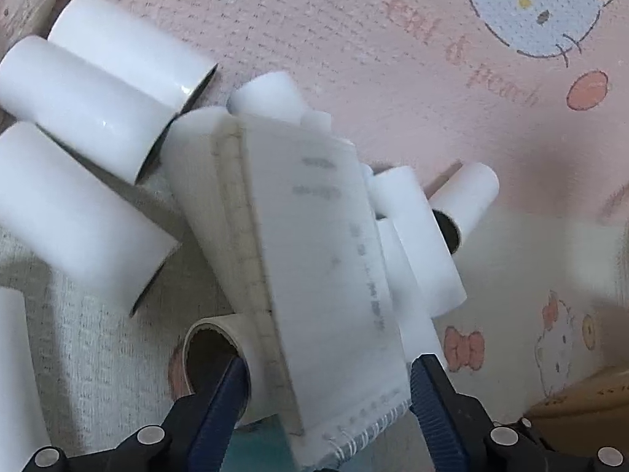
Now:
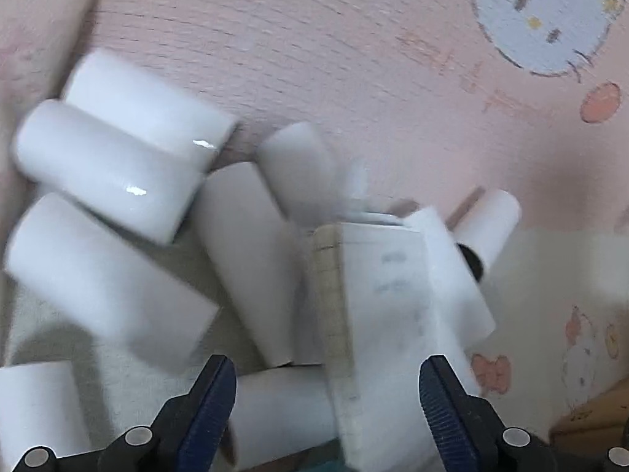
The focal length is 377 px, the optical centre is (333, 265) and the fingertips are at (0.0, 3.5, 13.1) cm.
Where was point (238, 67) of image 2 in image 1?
[222, 18]
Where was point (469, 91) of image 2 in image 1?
[454, 63]
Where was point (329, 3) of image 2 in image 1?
out of view
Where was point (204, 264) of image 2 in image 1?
[171, 202]
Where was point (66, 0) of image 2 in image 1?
out of view
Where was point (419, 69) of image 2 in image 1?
[404, 36]
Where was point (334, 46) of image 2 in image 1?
[320, 5]
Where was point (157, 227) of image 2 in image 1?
[127, 163]
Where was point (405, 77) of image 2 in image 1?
[390, 42]
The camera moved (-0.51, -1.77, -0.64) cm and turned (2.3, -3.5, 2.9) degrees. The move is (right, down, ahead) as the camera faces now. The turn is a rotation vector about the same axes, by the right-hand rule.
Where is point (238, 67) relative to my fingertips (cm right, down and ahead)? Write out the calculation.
Same point in image 1: (222, 18)
Lens distortion: too large to triangulate
Depth by eye ~ 21.1 cm
Right of the camera ~ -6.1 cm
Down from the camera ~ -12.6 cm
Offset = (right, down, depth) - fingertips = (-6.1, -12.6, 21.1) - (0.0, 3.5, 13.1) = (-6.1, -16.1, 8.0) cm
Between the fingers? no
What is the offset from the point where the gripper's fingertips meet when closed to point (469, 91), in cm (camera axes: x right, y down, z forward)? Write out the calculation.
Same point in image 1: (454, 63)
Lens distortion: too large to triangulate
Depth by eye ~ 28.5 cm
Right of the camera ~ 11.7 cm
Down from the camera ~ -15.0 cm
Offset = (right, down, depth) - fingertips = (11.7, -15.0, 28.5) - (0.0, 3.5, 13.1) = (11.7, -18.5, 15.4) cm
Between the fingers? no
